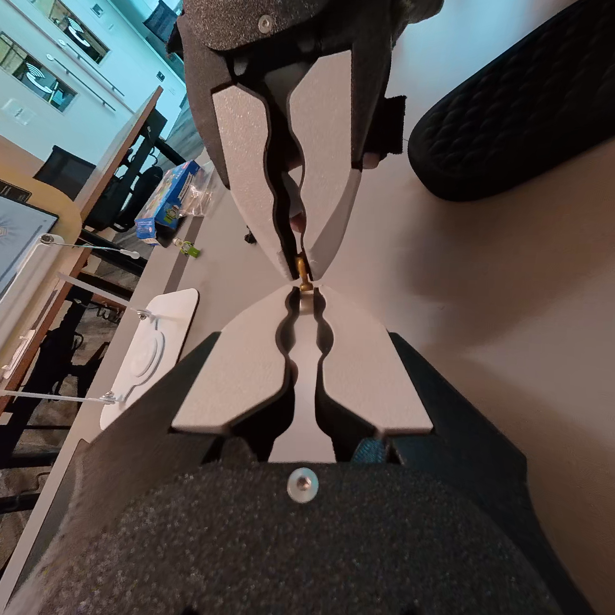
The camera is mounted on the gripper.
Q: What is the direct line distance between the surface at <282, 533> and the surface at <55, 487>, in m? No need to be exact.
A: 0.60 m
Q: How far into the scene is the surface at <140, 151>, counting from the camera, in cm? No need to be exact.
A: 171 cm
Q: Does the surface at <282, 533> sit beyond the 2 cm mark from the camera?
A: yes
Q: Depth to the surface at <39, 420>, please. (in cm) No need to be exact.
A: 265 cm
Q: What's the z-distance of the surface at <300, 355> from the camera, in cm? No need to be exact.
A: 24 cm
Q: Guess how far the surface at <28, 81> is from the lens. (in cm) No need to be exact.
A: 340 cm
